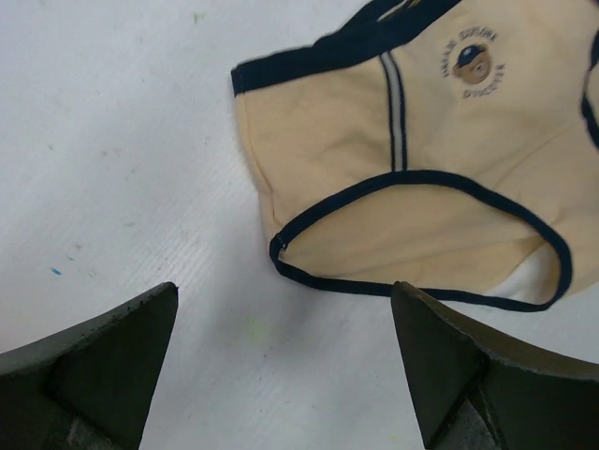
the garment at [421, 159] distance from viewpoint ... 21.0 centimetres.
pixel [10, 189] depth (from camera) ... 19.3 centimetres.
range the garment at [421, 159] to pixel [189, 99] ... 13.5 centimetres.
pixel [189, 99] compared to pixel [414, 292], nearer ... Pixel [414, 292].
